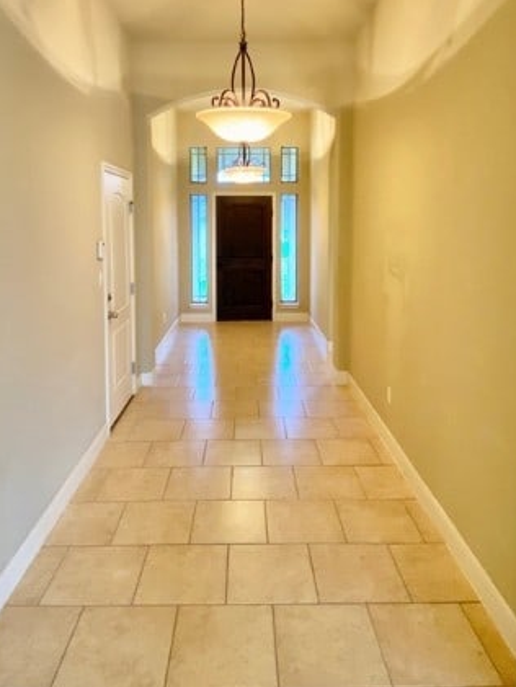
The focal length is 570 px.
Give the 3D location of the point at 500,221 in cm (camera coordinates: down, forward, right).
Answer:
(-48, 217, 94)

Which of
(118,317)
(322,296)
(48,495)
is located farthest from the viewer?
(322,296)

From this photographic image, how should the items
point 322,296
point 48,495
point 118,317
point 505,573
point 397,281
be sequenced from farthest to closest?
1. point 322,296
2. point 118,317
3. point 397,281
4. point 48,495
5. point 505,573

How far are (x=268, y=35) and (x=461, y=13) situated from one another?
2532 millimetres

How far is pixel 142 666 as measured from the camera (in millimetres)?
2189

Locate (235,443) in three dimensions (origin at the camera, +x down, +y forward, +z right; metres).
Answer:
(0.66, 4.12, -0.16)

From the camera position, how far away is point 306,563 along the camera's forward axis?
9.09ft

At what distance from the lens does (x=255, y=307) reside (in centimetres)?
887

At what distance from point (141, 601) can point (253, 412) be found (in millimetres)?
2339

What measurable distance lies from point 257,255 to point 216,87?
4.10 m

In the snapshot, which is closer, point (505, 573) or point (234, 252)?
point (505, 573)

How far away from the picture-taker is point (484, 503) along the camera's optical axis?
2.48 m

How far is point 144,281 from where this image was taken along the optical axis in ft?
17.6

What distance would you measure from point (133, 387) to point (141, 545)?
2431 mm

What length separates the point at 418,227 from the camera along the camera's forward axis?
316 centimetres

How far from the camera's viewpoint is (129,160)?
4.79m

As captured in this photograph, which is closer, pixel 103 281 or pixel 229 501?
pixel 229 501

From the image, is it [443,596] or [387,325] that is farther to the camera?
[387,325]

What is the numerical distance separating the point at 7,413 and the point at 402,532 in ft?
6.49

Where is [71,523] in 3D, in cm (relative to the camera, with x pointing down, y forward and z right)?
(90, 310, -97)

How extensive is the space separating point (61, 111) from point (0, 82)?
0.76 meters

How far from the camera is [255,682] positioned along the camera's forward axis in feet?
6.97

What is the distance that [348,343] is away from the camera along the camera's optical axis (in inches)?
215
